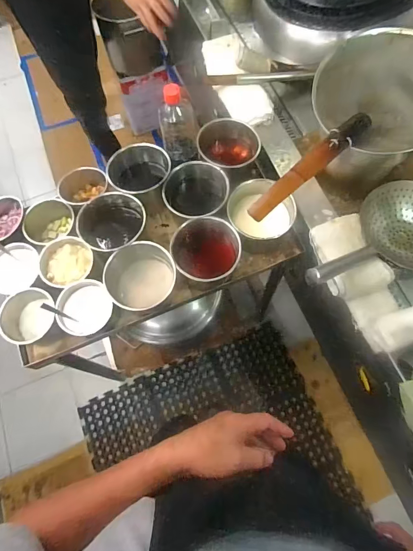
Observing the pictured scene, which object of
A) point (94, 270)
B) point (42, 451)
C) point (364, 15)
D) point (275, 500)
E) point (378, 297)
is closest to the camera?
point (378, 297)

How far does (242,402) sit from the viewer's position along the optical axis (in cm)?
138.5

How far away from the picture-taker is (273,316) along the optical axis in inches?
56.99

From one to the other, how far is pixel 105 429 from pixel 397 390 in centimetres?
106.1

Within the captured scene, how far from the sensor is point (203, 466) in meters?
0.416

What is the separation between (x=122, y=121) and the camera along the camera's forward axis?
1.806 m

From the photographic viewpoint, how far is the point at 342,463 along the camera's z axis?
4.200 ft

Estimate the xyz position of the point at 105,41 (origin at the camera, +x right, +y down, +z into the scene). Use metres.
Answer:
(-0.415, -0.958, 1.472)

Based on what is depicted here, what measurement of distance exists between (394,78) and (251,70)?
38.6 cm

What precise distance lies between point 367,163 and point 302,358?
2.789 ft

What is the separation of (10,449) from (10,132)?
1484mm

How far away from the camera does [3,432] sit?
4.510 feet

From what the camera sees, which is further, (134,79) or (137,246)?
(134,79)

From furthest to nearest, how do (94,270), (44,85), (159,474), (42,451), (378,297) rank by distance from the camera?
(44,85) > (42,451) > (94,270) > (378,297) > (159,474)

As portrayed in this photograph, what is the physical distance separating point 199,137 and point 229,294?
0.623m

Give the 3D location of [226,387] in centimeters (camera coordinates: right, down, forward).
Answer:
(7.7, 43.8, 140.5)

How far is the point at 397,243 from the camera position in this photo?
0.836m

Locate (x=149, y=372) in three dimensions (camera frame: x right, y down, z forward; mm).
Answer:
(-222, 379, 1405)

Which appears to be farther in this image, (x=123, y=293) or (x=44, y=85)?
(x=44, y=85)

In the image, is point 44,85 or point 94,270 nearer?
point 94,270

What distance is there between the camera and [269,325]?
4.755 feet

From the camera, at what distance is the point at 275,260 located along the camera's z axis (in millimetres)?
870

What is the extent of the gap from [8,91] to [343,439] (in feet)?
7.409
